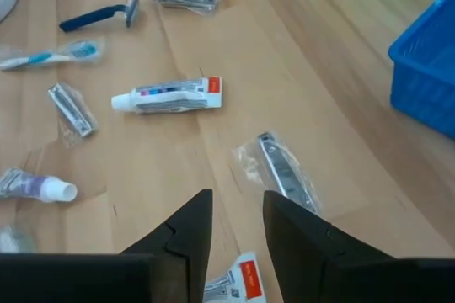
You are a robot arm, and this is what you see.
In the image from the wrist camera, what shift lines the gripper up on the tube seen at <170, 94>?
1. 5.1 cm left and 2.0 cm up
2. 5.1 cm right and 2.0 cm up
1
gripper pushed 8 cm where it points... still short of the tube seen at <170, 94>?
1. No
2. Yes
2
